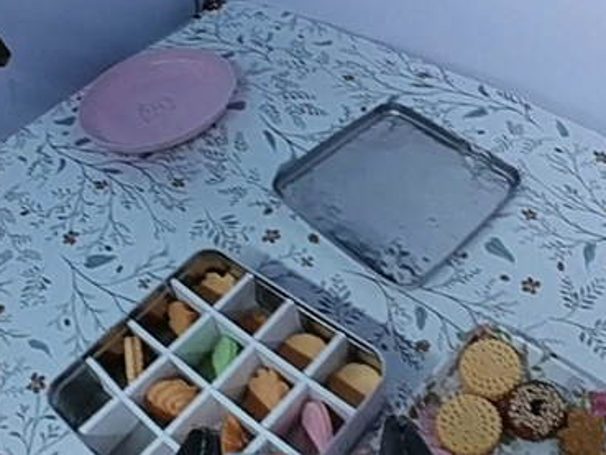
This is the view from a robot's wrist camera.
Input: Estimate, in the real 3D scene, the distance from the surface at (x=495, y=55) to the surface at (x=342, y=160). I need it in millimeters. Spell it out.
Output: two hundred twenty-eight millimetres
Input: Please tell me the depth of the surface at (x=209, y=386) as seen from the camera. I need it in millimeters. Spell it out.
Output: three hundred sixty-six millimetres
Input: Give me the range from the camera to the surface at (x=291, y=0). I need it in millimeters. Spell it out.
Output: seven hundred seventy millimetres
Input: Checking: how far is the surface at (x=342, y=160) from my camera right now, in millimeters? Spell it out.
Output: five hundred sixty-seven millimetres
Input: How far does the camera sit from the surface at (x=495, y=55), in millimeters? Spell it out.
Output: six hundred four millimetres
